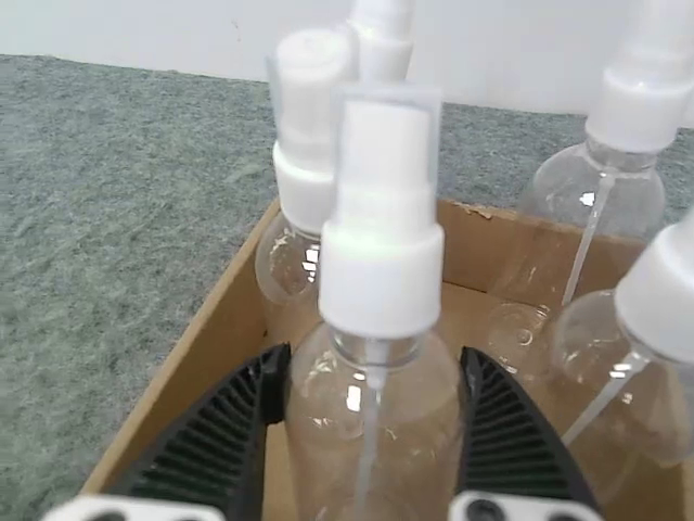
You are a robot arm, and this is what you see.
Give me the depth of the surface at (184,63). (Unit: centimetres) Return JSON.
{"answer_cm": 39.2}
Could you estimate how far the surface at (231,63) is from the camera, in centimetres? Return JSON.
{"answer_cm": 38.4}
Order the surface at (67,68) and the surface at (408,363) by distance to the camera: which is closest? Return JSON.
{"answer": "surface at (408,363)"}
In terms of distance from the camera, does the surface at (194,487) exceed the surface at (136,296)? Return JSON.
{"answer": false}
